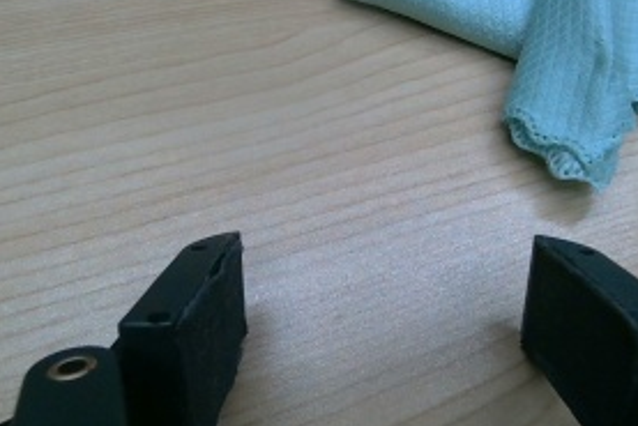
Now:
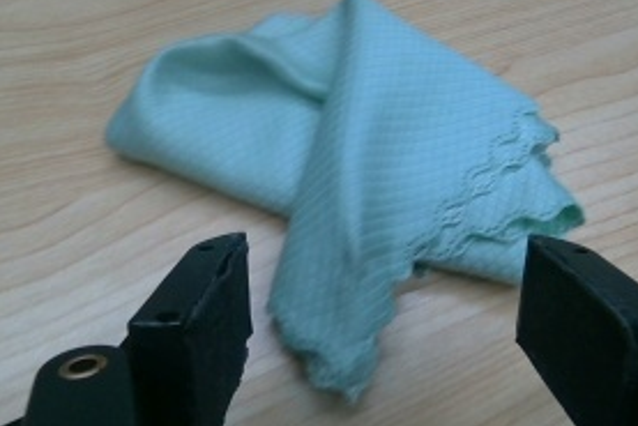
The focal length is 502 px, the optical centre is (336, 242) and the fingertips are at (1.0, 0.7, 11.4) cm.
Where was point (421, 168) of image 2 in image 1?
out of view
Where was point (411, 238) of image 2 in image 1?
out of view
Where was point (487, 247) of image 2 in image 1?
out of view
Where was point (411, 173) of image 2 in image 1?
out of view
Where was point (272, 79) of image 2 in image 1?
out of view
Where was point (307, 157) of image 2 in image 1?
out of view
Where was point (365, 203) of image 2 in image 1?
[612, 20]
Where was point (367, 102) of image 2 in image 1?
out of view
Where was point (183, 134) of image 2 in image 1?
out of view
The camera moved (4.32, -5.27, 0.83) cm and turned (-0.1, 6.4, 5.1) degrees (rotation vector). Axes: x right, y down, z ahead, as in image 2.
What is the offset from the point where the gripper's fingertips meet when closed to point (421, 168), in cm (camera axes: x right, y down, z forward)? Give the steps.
In image 1: out of view, so can't triangulate
Depth ≈ 13.8 cm
Right of the camera = (x - centre x) · depth / focal length = (421 - 336) · 13.8 / 502 = 2.3 cm
Down from the camera = (y - centre y) · depth / focal length = (168 - 242) · 13.8 / 502 = -2.0 cm
From the fingertips = (right, down, depth) - fingertips = (2.3, -2.0, 13.8) - (1.0, 0.7, 11.4) = (1.3, -2.7, 2.4) cm
Would the fingertips close on that exact spot? no
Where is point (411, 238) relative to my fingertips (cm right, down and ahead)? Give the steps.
In image 1: out of view, so can't triangulate
Depth ≈ 13.1 cm
Right of the camera = (x - centre x) · depth / focal length = (411 - 336) · 13.1 / 502 = 2.0 cm
Down from the camera = (y - centre y) · depth / focal length = (238 - 242) · 13.1 / 502 = -0.1 cm
From the fingertips = (right, down, depth) - fingertips = (2.0, -0.1, 13.1) - (1.0, 0.7, 11.4) = (1.0, -0.8, 1.7) cm
Would the fingertips close on that exact spot? no
